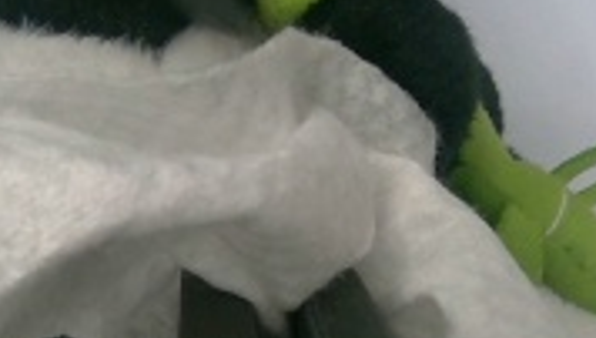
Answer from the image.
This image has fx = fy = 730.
In this photo, does the white wipe located at (35, 232) lie less than 12 cm from the point the shot was taken from?
yes

For this image, determine the depth of point (21, 209). In centimetres, please.
I'd estimate 6.3 cm.

I need to know which is nearer the camera, point (567, 286) or point (359, 95).
Point (359, 95) sits closer.

Range to point (346, 28)? In centimetres, please.
About 11.0 cm from the camera.

Is it the case that point (18, 192) is closer to the camera than point (346, 269)?
yes

Let me know the depth of point (457, 336). In centimetres, please.
About 8.8 cm.

Straight-line distance, point (18, 192) to point (346, 28)? In centimetres, please.
Straight line: 6.1 cm.

